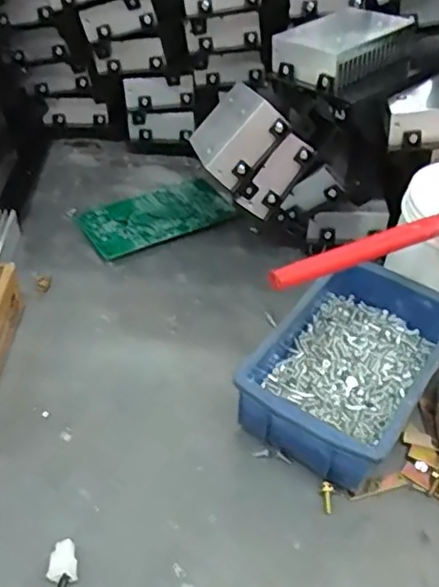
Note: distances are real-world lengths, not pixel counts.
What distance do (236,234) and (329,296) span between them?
11.6 centimetres

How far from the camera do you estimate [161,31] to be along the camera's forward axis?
20.90 inches

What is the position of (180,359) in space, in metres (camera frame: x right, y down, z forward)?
(-0.028, 0.046, 0.438)

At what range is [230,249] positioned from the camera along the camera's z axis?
51.4 cm

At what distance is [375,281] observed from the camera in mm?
418

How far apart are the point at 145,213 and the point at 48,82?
0.532 ft

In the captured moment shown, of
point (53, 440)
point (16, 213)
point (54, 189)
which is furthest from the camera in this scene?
point (54, 189)

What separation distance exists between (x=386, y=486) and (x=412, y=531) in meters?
0.03

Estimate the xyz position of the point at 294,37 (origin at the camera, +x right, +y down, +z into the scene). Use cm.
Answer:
(5.7, -19.5, 48.8)

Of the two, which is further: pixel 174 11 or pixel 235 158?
pixel 174 11

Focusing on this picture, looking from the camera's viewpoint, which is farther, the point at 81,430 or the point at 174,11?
the point at 174,11

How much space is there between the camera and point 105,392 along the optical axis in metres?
0.41

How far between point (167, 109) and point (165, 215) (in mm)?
111

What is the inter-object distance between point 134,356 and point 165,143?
0.24 metres

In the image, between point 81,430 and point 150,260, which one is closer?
point 81,430

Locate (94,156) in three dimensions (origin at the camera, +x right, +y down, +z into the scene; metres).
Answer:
(-0.120, -0.131, 0.601)

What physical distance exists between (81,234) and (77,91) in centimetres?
15.2

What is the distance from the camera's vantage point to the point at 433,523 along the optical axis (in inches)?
14.09

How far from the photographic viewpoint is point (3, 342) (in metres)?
0.41

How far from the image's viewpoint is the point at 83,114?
592 millimetres

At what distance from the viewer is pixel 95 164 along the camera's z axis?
23.50 inches

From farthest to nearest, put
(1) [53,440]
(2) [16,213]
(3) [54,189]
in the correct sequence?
(3) [54,189] > (2) [16,213] > (1) [53,440]

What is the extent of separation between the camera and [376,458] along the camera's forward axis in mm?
327
